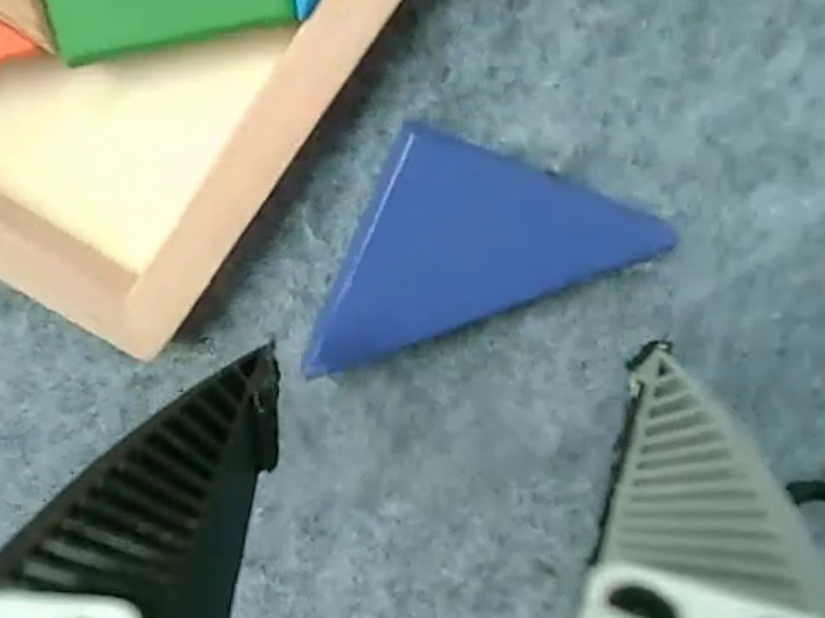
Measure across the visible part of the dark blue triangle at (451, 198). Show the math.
True size ≈ 3.3 cm
Endpoints: (424, 123), (494, 314)
Size in pixels = √((494 − 424)² + (314 − 123)²) = 203 px
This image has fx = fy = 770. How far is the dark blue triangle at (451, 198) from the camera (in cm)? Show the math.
Distance = focal length × true size ÷ size in pixels = 770 × 3.3 ÷ 203 = 12.5 cm
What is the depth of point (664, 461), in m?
0.09
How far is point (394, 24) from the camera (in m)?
0.12
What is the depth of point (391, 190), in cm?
12.0
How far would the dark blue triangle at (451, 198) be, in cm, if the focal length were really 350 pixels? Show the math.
Distance = focal length × true size ÷ size in pixels = 350 × 3.3 ÷ 203 = 5.7 cm
